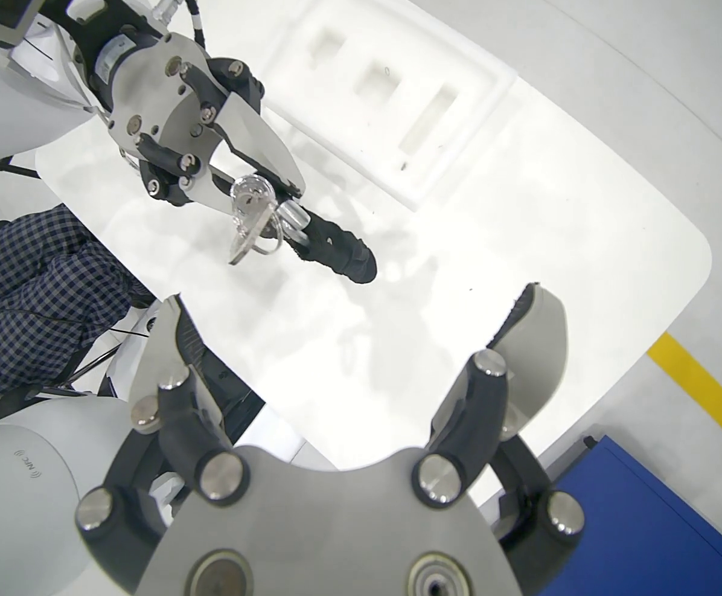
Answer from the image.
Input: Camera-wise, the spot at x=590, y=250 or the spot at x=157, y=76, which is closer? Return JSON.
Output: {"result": "spot at x=157, y=76"}
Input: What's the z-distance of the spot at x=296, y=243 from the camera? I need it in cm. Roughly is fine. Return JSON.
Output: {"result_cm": 16}
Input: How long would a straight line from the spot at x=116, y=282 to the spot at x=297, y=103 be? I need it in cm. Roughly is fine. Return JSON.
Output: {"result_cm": 60}
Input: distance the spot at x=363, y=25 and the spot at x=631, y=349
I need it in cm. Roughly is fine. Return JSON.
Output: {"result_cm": 58}
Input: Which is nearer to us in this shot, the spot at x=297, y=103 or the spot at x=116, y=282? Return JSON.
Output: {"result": "spot at x=297, y=103"}
